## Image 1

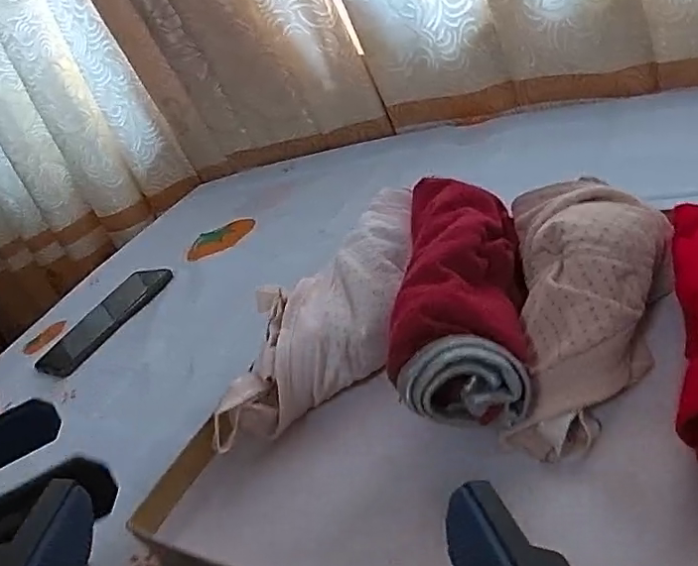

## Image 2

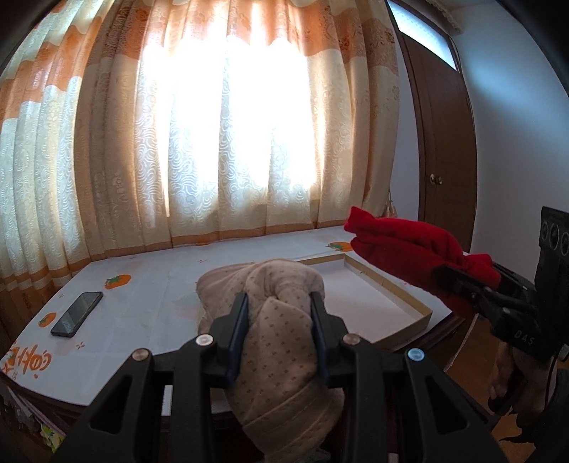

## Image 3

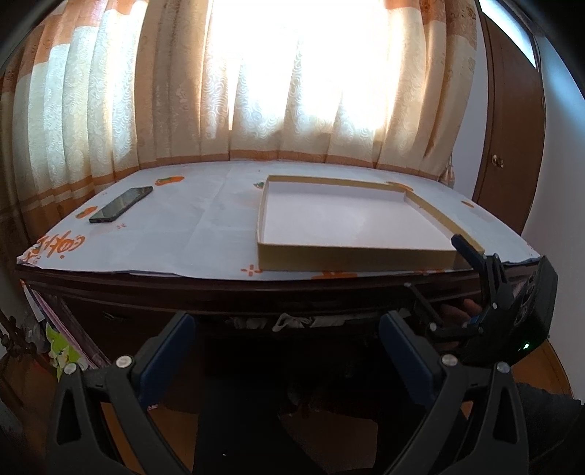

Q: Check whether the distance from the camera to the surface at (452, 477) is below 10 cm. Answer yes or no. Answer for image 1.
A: no
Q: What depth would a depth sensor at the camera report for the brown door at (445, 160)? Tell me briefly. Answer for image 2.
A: Maybe 87.1 cm.
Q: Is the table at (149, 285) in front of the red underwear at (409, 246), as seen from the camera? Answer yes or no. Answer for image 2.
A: no
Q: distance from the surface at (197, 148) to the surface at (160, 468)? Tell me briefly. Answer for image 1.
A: Estimated: 58.8 cm.
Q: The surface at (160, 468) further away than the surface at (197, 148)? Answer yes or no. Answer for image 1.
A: no
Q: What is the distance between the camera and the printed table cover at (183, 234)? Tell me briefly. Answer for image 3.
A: I'd estimate 24.5 cm.
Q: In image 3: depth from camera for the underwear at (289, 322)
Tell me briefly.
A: 21.7 cm from the camera.
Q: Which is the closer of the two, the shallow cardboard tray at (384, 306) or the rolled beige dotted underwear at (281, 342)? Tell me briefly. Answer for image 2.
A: That would be the rolled beige dotted underwear.
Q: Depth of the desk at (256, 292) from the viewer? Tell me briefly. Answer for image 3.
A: The desk at (256, 292) sits about 18.8 cm away.
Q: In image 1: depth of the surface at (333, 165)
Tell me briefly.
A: Looks like 68.1 cm.
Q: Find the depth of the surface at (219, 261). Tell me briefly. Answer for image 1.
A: 56.5 cm or so.
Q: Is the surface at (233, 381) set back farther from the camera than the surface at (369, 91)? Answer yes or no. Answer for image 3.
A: no
